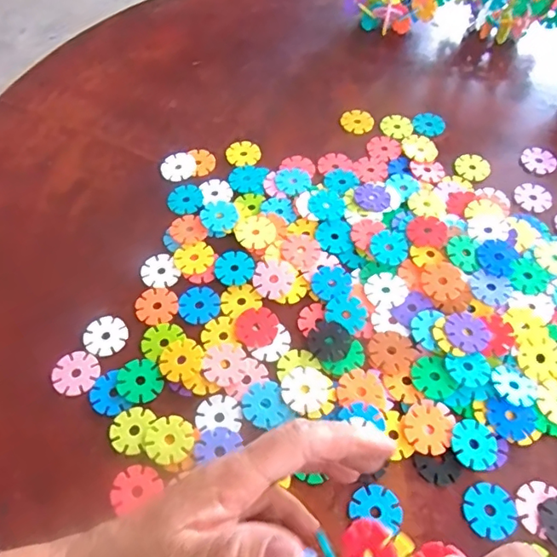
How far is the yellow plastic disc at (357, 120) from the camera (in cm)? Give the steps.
Edges: (339, 122), (374, 122)
True size ≈ 3.5 cm
Size in the image = 374 − 339 = 35 px
Focal length ≈ 520 px
Depth = focal length × true size ÷ size in the image = 520 × 3.5 ÷ 35 = 52.0 cm
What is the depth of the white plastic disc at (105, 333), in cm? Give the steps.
Edges: (82, 335), (129, 335)
True size ≈ 3.5 cm
Size in the image = 129 − 82 = 47 px
Depth = focal length × true size ÷ size in the image = 520 × 3.5 ÷ 47 = 38.7 cm
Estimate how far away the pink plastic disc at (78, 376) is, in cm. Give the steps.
Edges: (51, 373), (100, 373)
True size ≈ 3.6 cm
Size in the image = 100 − 51 = 49 px
Depth = focal length × true size ÷ size in the image = 520 × 3.6 ÷ 49 = 38.2 cm
